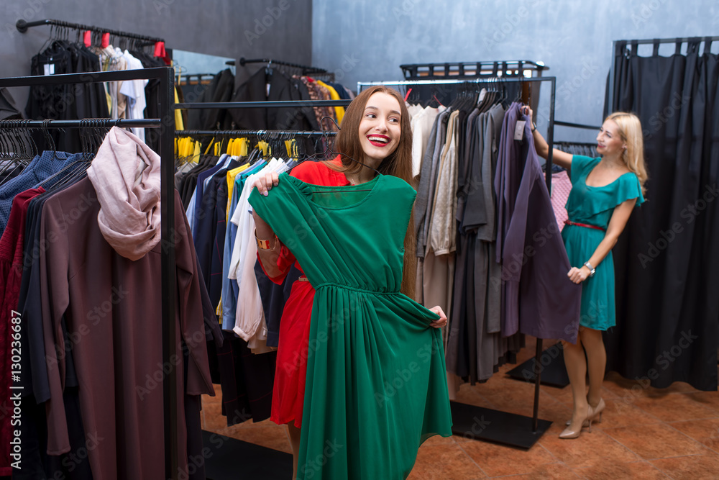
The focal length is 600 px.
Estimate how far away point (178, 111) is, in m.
4.211
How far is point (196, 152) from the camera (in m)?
3.195
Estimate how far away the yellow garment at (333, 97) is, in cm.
528.9
